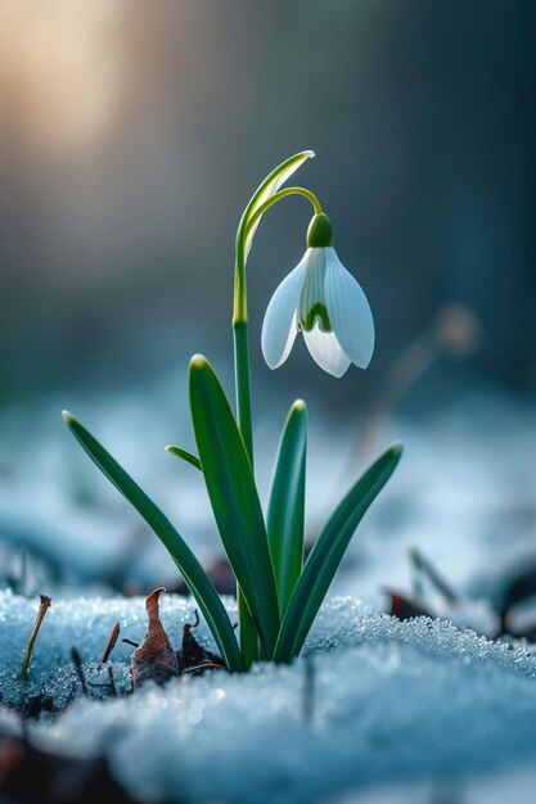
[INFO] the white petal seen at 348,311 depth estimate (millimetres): 317
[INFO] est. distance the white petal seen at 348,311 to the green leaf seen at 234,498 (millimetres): 49
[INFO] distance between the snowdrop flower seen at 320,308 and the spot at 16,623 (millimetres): 112
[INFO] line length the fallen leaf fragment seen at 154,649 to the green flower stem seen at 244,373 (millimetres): 65
